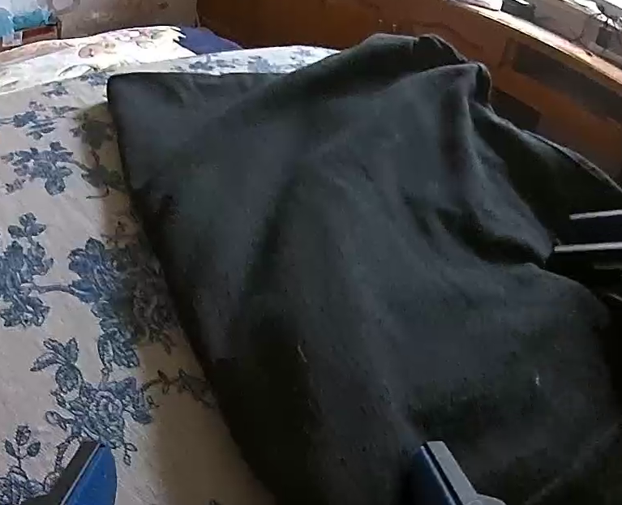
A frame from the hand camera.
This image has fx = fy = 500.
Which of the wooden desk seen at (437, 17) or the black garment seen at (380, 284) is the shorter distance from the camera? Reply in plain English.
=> The black garment is closer.
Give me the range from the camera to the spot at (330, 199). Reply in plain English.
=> 19.7 centimetres from the camera.
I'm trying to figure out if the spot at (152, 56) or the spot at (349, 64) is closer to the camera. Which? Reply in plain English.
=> Going with the spot at (349, 64).
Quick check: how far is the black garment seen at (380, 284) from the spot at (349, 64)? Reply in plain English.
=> Best guess: 17.6 centimetres.
